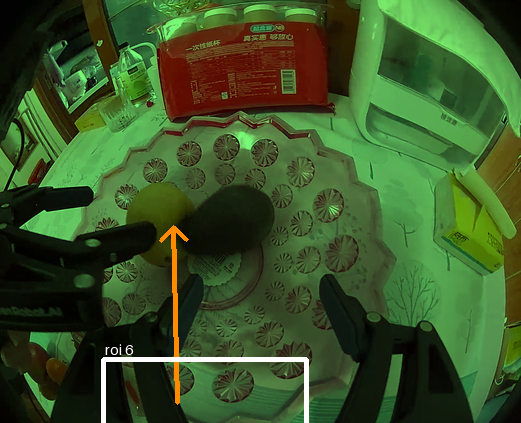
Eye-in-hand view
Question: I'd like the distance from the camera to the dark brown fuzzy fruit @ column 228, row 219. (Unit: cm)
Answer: 13.7 cm

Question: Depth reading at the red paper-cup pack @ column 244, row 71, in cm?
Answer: 23.7 cm

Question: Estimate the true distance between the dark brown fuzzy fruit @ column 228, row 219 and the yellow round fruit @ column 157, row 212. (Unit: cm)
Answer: 5.3 cm

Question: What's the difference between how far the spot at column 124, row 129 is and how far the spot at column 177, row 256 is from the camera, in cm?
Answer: 19.2 cm

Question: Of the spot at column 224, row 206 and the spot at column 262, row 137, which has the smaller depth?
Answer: the spot at column 224, row 206

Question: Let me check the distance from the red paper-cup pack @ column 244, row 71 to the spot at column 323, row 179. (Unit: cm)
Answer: 21.9 cm

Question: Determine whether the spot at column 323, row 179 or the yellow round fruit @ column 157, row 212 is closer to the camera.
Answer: the yellow round fruit @ column 157, row 212

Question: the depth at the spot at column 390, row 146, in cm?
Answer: 25.0 cm

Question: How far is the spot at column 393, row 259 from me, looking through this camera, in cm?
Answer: 10.7 cm

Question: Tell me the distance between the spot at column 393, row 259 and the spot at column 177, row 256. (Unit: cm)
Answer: 15.8 cm

